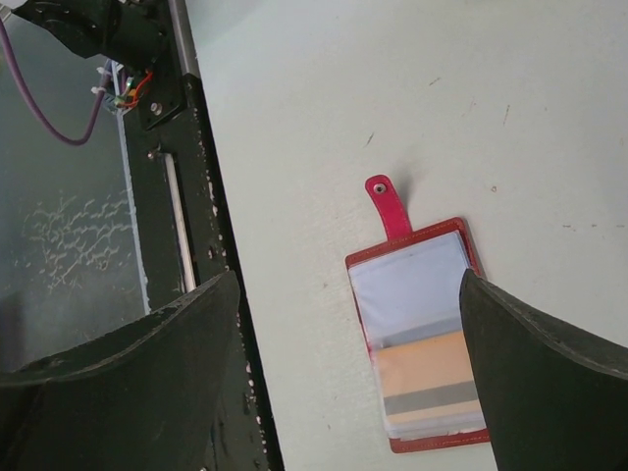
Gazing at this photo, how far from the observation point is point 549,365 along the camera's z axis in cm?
7.8

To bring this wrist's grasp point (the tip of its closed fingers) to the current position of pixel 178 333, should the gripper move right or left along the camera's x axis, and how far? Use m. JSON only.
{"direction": "left", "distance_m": 0.043}

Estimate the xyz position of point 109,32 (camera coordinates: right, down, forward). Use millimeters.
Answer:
(-217, -216, 469)

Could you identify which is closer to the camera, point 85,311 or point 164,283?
point 164,283

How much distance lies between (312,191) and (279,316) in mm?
119

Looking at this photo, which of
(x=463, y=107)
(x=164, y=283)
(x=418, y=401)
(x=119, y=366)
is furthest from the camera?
(x=164, y=283)

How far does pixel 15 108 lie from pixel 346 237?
25.78 inches

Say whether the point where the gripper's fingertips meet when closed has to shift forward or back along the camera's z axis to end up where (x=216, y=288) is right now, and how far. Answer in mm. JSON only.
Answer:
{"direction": "back", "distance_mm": 21}

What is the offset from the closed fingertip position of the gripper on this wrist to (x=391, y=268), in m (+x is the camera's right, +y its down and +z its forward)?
(0.049, 0.009, 0.182)

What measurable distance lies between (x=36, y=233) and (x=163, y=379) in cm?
65.4

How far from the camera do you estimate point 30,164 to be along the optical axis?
0.671m

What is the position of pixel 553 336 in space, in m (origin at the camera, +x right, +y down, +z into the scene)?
(0.051, 0.022, 0.086)

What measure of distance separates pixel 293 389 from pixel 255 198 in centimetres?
18.5

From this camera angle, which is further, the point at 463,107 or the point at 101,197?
the point at 101,197

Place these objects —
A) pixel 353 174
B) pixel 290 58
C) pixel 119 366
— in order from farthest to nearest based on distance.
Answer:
pixel 290 58 > pixel 353 174 > pixel 119 366

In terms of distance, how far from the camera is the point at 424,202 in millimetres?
334

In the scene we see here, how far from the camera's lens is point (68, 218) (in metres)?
0.598

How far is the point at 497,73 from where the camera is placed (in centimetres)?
31.4

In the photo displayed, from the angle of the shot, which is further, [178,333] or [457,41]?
[457,41]

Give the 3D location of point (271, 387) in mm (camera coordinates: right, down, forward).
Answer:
(-38, 139, 391)

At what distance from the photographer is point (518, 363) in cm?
9.3

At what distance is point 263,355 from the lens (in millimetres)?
400

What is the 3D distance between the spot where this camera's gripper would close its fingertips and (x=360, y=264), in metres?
0.200

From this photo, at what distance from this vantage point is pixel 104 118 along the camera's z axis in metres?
0.584

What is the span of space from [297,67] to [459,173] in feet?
0.663

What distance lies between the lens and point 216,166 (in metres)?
0.475

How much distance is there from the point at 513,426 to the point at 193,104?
1.572 feet
